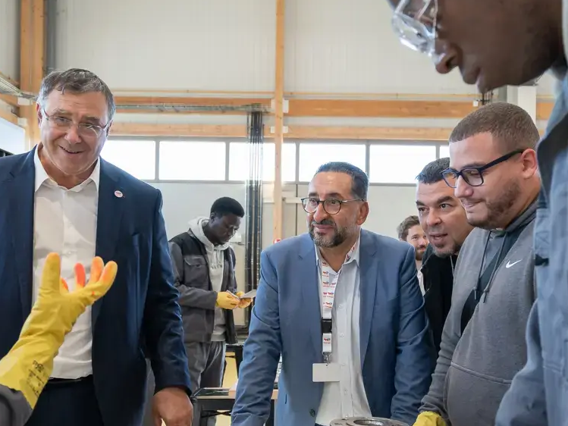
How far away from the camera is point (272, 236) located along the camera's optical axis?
9202 millimetres

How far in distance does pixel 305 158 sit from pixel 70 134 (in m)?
7.28

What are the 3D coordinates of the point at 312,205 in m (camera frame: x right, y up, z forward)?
(0.12, 0.03, 2.79)

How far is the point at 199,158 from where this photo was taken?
9.80 metres

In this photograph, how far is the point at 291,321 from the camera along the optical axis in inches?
106

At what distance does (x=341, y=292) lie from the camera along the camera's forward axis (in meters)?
2.75

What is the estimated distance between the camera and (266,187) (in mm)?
9257

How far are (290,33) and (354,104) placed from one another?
48.8 inches

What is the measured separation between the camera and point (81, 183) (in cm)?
251

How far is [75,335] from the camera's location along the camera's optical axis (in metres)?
2.33

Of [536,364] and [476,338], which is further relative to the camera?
[476,338]

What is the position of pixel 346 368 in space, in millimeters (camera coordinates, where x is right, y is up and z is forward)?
(244, -599, 2579)

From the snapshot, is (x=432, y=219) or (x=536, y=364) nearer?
(x=536, y=364)

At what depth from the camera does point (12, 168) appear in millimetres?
2478

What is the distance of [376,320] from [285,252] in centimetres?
47

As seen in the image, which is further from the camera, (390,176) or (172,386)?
(390,176)

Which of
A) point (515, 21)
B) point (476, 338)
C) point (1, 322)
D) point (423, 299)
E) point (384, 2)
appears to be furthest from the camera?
point (384, 2)

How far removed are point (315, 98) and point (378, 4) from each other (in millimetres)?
1404

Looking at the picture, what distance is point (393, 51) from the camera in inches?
356

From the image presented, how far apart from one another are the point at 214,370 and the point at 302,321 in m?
3.38

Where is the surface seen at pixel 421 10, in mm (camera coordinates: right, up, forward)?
(174, 252, 877)

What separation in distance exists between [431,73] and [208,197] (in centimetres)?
344

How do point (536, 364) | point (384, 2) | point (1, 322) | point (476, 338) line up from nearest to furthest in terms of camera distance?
point (536, 364) → point (476, 338) → point (1, 322) → point (384, 2)
